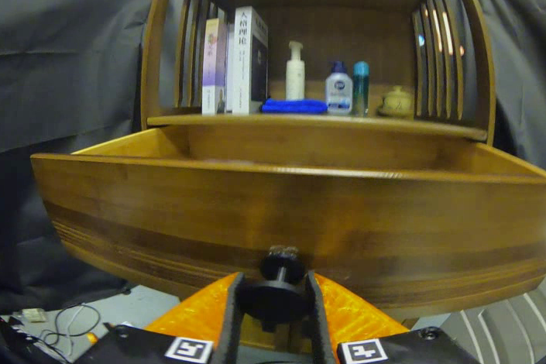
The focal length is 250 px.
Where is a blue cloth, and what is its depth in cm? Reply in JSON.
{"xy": [294, 108], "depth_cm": 49.9}
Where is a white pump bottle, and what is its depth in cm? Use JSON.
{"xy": [294, 71], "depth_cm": 53.1}
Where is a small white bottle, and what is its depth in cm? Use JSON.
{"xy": [338, 88], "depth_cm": 51.8}
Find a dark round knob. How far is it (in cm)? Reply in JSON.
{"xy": [277, 295], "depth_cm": 11.2}
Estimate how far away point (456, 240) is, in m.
0.129
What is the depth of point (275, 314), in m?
0.113
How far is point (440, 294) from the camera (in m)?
0.145
